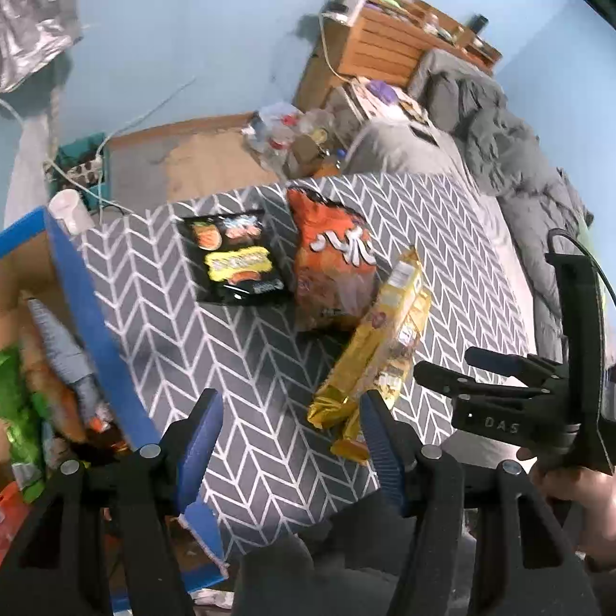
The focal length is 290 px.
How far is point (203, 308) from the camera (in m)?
0.274
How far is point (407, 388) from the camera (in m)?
0.312
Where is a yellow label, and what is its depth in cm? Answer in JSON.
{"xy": [223, 266], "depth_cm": 26.2}
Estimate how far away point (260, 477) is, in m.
0.247
